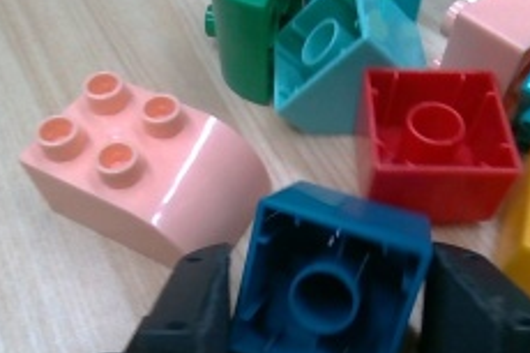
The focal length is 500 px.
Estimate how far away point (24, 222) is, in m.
0.12
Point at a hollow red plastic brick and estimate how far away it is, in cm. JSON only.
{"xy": [438, 164], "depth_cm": 9.3}
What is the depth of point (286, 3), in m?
0.13
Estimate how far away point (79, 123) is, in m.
0.12
